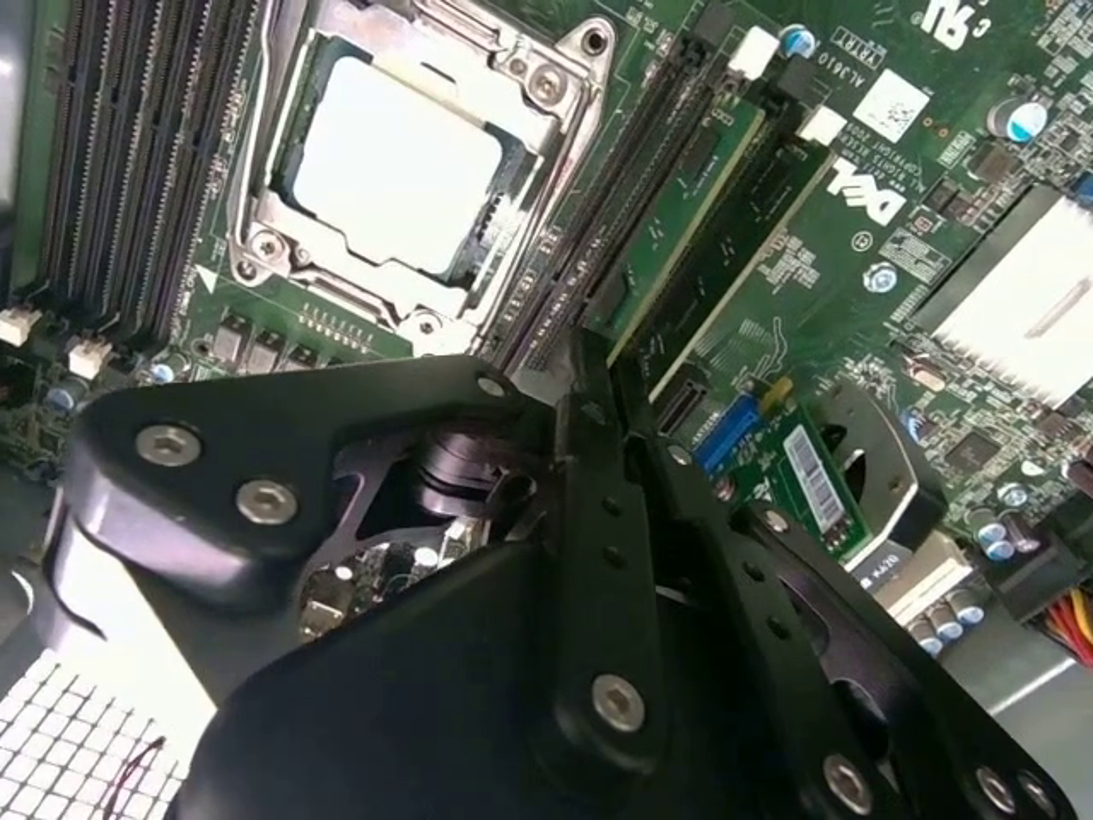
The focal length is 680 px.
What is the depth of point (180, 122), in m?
0.165
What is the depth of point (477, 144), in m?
0.159
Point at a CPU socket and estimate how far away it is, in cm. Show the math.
Pixel: (434, 128)
Opposite edges: (282, 94), (553, 204)
Size in the image = √((553 − 282)² + (204 − 94)²) = 292 px
Physical size ≈ 6.9 cm
Distance from the camera = focal length × physical size / size in the image = 680 × 6.9 / 292 = 16.1 cm
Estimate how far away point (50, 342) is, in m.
0.183
